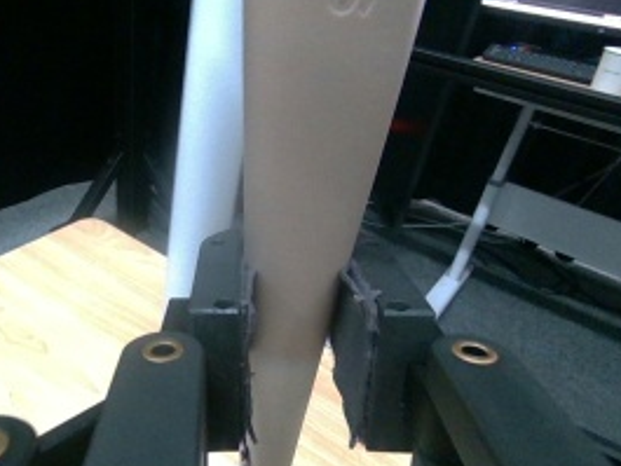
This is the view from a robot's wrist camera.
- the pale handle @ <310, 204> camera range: 79 mm
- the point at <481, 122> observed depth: 1946 mm
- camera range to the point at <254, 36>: 65 mm
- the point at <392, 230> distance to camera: 2042 mm
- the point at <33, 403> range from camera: 401 mm
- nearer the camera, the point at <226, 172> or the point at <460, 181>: the point at <226, 172>
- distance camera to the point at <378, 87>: 70 mm
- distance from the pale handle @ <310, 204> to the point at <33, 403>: 426 mm
